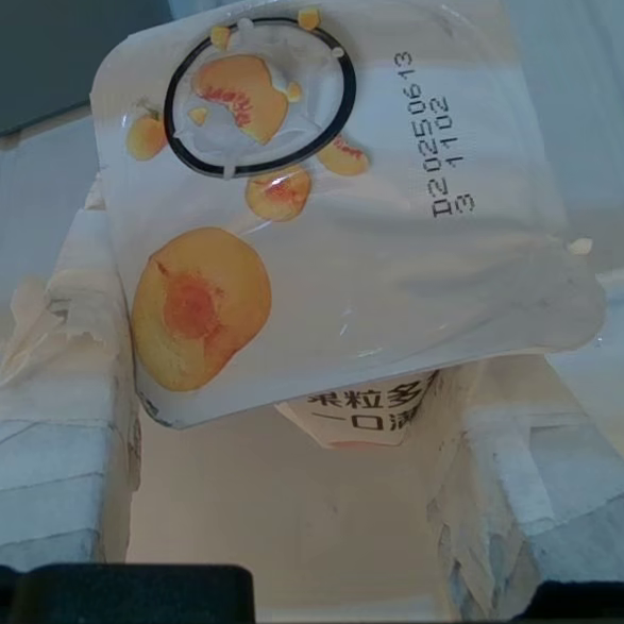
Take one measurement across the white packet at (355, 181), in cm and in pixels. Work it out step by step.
Physical span ~ 6.2 cm
Edge pixels: (111, 232), (540, 144)
Apparent span = sqrt((540 - 111)**2 + (232 - 144)**2) = 438 px
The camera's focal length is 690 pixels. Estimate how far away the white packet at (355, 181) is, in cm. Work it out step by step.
Distance from the camera = focal length * physical span / apparent span = 690 * 6.2 / 438 = 9.8 cm
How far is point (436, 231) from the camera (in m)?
0.09
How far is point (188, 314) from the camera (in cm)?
9.6
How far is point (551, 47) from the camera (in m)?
0.23
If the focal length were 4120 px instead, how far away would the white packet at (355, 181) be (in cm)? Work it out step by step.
Distance from the camera = focal length * physical span / apparent span = 4120 * 6.2 / 438 = 58.3 cm
